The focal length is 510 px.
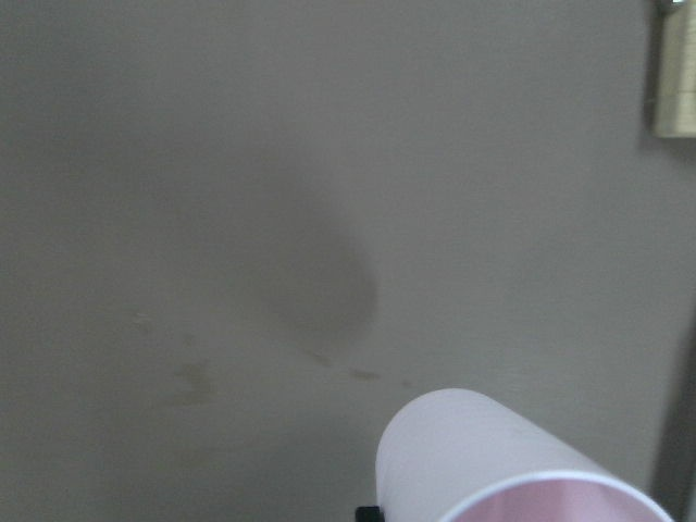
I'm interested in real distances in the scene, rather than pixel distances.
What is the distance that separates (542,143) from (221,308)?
19.4cm

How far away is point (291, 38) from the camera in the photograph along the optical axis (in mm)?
255

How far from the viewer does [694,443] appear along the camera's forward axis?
305 mm

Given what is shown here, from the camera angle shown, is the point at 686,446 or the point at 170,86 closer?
the point at 170,86

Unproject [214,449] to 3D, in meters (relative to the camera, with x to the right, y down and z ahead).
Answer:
(-0.074, 0.103, 0.280)

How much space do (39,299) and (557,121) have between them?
0.287 meters

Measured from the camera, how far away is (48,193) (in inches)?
9.97

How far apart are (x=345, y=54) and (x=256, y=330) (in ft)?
0.496

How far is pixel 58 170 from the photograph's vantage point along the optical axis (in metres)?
0.252

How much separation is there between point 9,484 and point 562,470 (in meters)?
0.281

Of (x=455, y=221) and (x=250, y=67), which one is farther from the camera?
(x=455, y=221)

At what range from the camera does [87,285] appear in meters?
0.261

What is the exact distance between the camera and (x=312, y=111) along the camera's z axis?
26.1 cm

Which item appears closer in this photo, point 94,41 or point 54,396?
point 94,41

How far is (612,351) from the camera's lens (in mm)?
294

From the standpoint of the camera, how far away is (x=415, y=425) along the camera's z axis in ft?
0.600

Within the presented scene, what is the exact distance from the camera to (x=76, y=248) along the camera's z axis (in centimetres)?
25.8

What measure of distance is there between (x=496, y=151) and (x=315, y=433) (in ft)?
0.605

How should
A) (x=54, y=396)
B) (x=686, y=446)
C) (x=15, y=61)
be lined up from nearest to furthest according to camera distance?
1. (x=15, y=61)
2. (x=54, y=396)
3. (x=686, y=446)

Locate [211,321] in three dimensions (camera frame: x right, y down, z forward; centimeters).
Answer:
(-7.3, 3.1, 27.0)

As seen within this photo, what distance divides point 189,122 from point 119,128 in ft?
0.114

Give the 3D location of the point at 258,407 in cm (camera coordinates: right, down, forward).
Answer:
(-5.0, 7.9, 27.9)

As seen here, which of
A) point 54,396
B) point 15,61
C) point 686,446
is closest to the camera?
point 15,61
